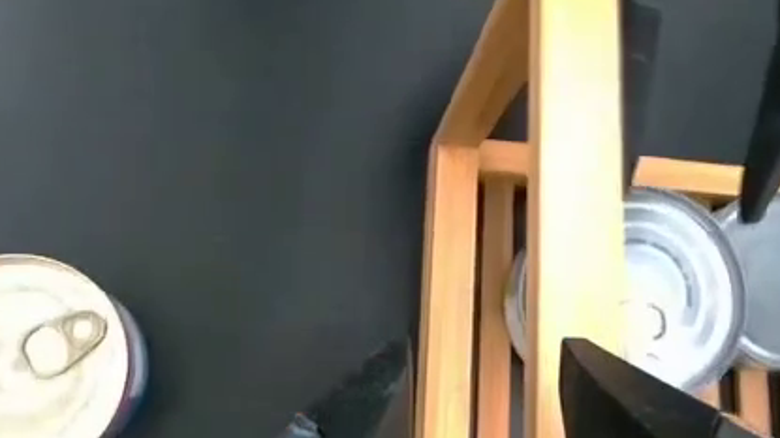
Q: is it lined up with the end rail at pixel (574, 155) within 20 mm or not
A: No
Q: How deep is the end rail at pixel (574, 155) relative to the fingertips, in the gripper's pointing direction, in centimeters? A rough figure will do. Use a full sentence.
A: The fingertips would draw even with the end rail at pixel (574, 155) after a forward move of 5 cm.
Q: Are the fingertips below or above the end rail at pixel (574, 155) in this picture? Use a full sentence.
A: The fingertips appear below the end rail at pixel (574, 155) in the picture.
